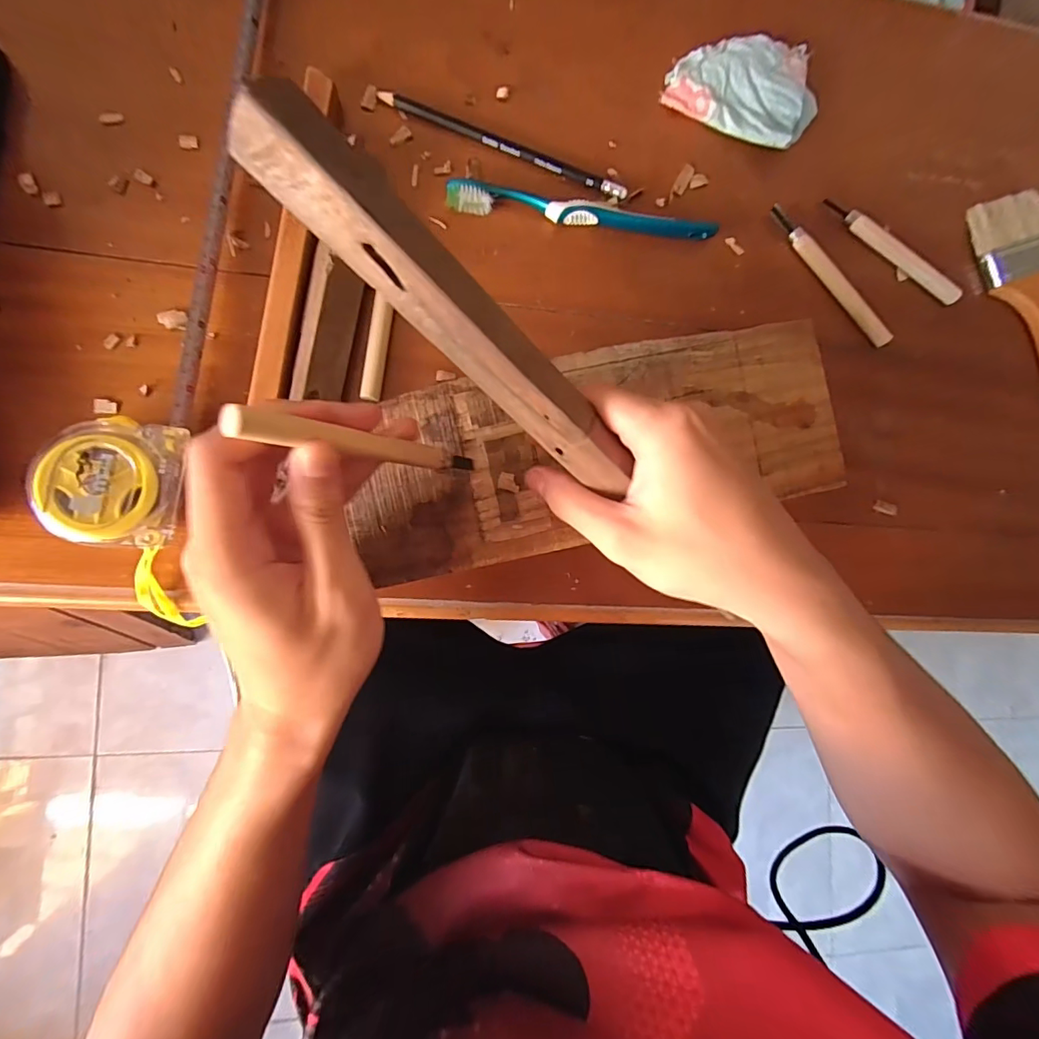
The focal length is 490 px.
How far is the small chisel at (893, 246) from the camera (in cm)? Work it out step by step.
Opposite edges: (826, 199), (958, 302)
Real span across the view ≈ 12.5 cm
Span in pixels = √((958 - 826)² + (302 - 199)²) = 167 px
Depth = focal length × real span / span in pixels = 490 × 12.5 / 167 = 36.7 cm
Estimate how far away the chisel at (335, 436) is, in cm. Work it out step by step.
Opposite edges: (218, 417), (470, 459)
Real span across the view ≈ 11.1 cm
Span in pixels = √((470 - 218)² + (459 - 417)²) = 255 px
Depth = focal length × real span / span in pixels = 490 × 11.1 / 255 = 21.3 cm
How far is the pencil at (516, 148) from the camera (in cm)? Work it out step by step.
Opposite edges: (375, 92), (630, 196)
Real span across the view ≈ 18.5 cm
Span in pixels = √((630 - 375)² + (196 - 92)²) = 275 px
Depth = focal length × real span / span in pixels = 490 × 18.5 / 275 = 33.0 cm
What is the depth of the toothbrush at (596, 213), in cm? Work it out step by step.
Opposite edges: (445, 192), (712, 238)
Real span across the view ≈ 18.2 cm
Span in pixels = √((712 - 445)² + (238 - 192)²) = 271 px
Depth = focal length × real span / span in pixels = 490 × 18.2 / 271 = 32.9 cm
